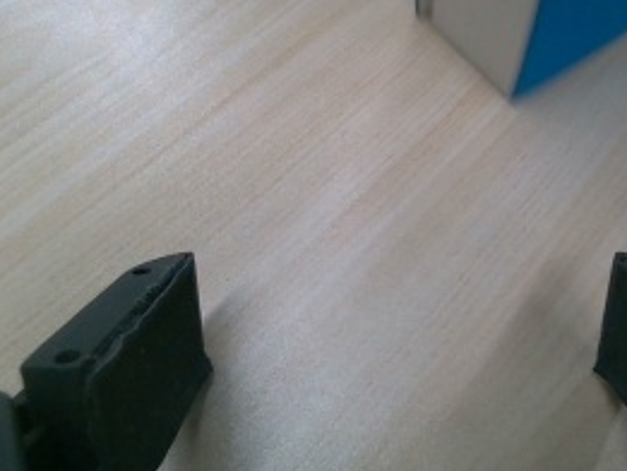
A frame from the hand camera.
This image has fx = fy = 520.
Which is at a greater distance from the camera, the spot at x=138, y=438 or the spot at x=97, y=234? Reply in plain English.
Answer: The spot at x=97, y=234 is deeper.
Which one is closer to the lens, the spot at x=560, y=306 or the spot at x=404, y=30, in this image? Reply in plain English.
Answer: It looks like the spot at x=560, y=306 is nearer.
The spot at x=22, y=241 is how far from the camera (metres)? Round it. Reply in plain English.
Answer: Approximately 0.12 meters.
For the spot at x=284, y=433 and the spot at x=200, y=207, whose distance to the camera is larger? Reply in plain English.
Answer: The spot at x=200, y=207, it's more distant.
If I drew a straight line from the spot at x=138, y=438 to the spot at x=200, y=207, how long would it be (metres)? Round it. Reply in plain English.
Answer: Approximately 0.07 meters.
From the spot at x=284, y=433, how far is the spot at x=560, y=306 (metres)? Round it. Reply in plain English.
Answer: 0.06 meters
